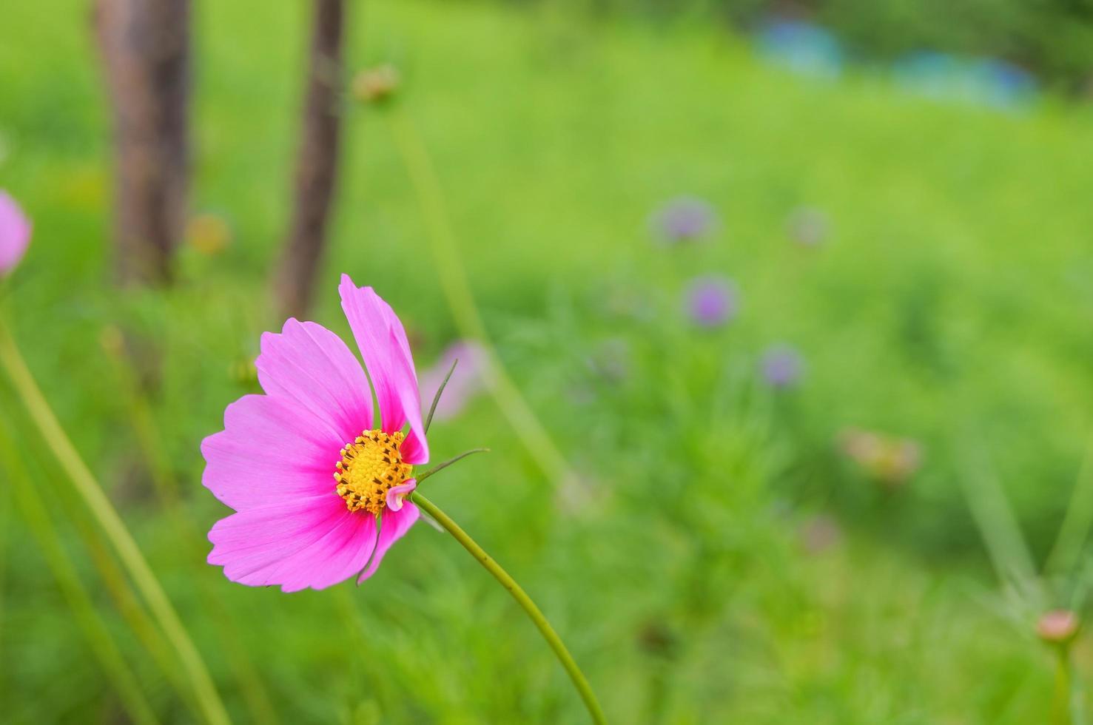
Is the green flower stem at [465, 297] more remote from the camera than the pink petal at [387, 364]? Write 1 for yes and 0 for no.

1

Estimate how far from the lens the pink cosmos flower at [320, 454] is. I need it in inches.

11.1 inches

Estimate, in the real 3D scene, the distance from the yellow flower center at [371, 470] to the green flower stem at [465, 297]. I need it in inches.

9.5 inches

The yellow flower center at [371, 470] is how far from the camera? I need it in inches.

10.9 inches

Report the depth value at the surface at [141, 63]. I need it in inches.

22.9 inches

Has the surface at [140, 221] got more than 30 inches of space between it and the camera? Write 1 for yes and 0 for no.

0

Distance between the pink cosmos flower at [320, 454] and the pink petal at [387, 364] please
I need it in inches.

1.0 inches

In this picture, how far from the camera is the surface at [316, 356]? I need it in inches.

10.9 inches

